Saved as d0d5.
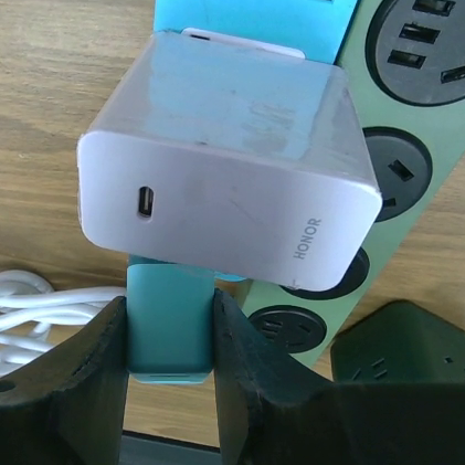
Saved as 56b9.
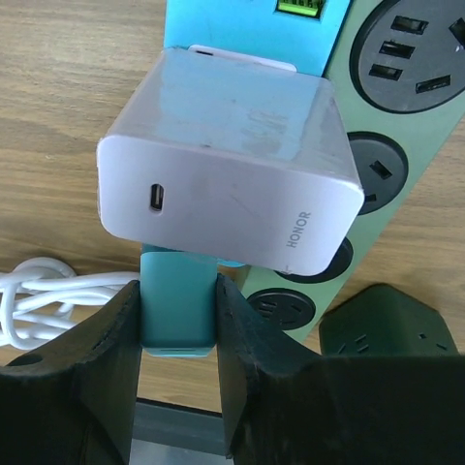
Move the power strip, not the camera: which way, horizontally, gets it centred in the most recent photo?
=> Left
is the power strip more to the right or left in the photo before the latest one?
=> Right
